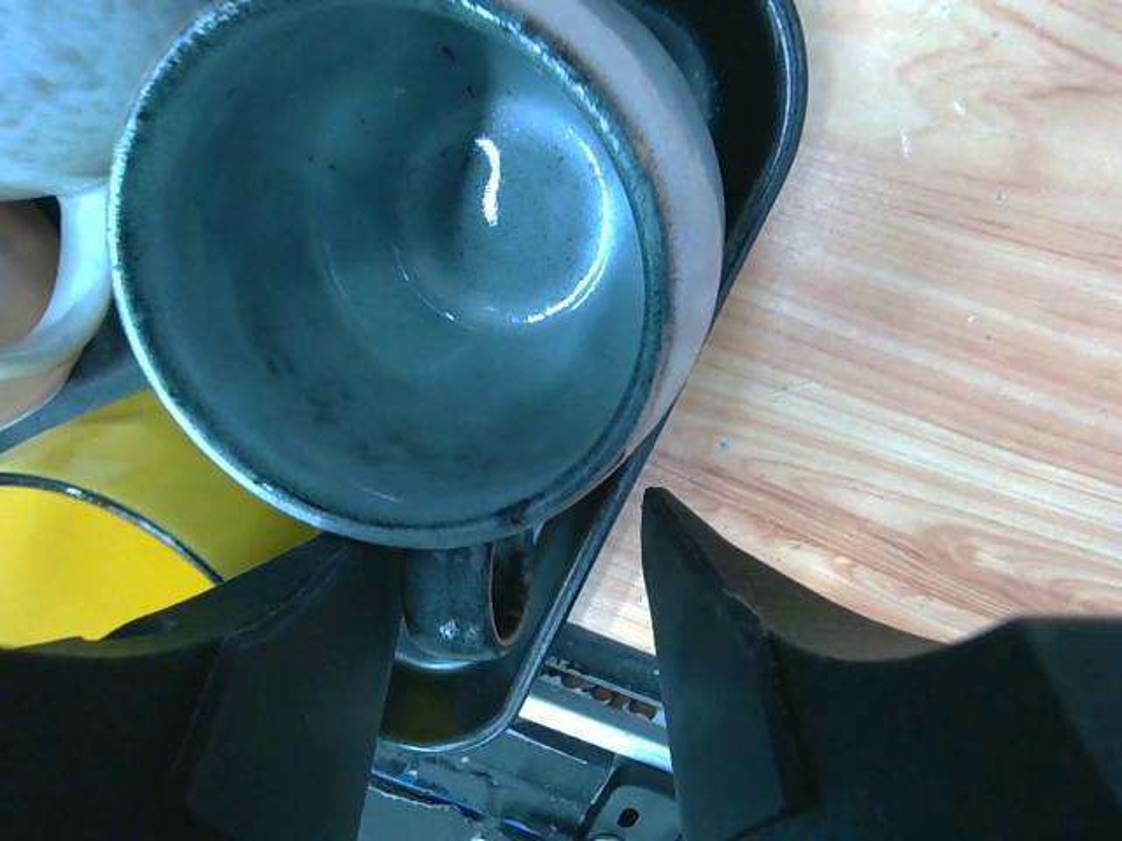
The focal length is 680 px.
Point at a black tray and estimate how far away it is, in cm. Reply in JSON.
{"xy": [738, 48], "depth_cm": 13.7}
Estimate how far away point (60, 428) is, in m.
0.136
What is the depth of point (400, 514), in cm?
11.3
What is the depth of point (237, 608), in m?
0.081
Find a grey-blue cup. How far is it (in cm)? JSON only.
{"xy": [418, 232], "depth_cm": 15.7}
